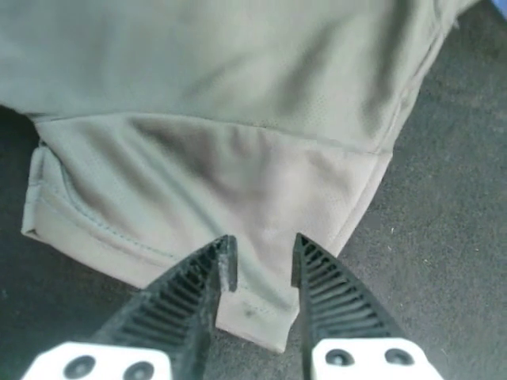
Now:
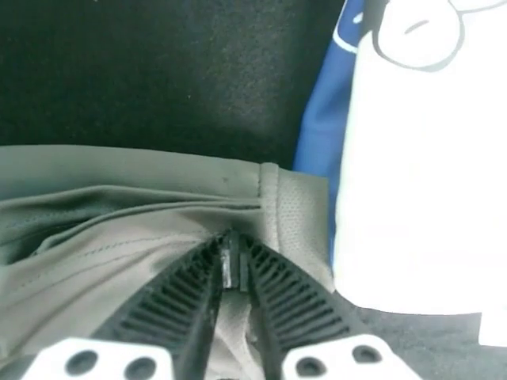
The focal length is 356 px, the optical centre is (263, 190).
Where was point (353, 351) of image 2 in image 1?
on the gripper
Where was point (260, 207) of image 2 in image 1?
out of view
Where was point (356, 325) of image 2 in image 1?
on the gripper
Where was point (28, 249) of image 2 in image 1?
out of view
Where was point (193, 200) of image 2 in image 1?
out of view
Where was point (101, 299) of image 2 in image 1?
out of view
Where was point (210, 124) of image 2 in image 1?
out of view
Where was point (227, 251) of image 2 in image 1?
moved
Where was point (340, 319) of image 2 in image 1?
on the gripper
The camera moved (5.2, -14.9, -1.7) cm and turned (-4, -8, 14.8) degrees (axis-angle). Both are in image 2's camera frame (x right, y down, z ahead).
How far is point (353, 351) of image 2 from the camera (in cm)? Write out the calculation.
In image 1: it moves with the camera, so can't triangulate
Estimated depth: about 7.8 cm
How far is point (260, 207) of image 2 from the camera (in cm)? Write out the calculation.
In image 1: out of view, so can't triangulate
Estimated depth: about 13.5 cm
